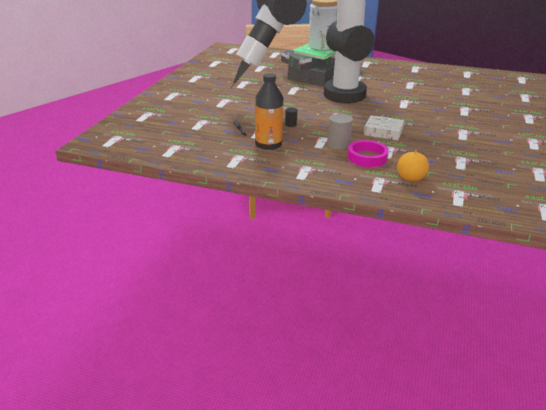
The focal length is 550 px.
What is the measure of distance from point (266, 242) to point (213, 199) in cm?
46.9

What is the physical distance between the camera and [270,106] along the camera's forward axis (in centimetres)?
129.3

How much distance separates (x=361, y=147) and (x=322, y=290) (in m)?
1.067

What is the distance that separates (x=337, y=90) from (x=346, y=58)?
93mm

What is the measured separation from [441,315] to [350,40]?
1194mm

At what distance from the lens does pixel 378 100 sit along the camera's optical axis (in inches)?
64.70

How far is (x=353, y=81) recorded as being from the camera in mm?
1616

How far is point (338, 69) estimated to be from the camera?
160.5 cm

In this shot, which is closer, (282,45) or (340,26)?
(340,26)

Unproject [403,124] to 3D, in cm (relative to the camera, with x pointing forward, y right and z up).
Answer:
(145.9, 34.3, 21.1)

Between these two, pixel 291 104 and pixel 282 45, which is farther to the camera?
pixel 282 45

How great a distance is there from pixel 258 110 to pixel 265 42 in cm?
24.6

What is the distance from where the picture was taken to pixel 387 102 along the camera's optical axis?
1.628 m

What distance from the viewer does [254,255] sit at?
2.488 m

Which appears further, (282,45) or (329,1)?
(282,45)

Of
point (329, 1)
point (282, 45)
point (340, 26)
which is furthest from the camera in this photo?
point (282, 45)

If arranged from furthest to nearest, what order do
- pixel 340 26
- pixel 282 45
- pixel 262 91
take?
pixel 282 45 > pixel 340 26 > pixel 262 91

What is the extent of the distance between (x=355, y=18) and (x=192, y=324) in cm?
125.9

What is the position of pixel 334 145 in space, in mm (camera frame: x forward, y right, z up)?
(1357, 151, 147)

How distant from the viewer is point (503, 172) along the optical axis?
127.3 cm

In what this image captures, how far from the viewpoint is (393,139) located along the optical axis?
141.0 centimetres

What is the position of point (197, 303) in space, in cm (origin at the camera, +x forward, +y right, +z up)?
(220.9, -30.5, -39.7)

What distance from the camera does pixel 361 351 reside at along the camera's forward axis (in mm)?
2013
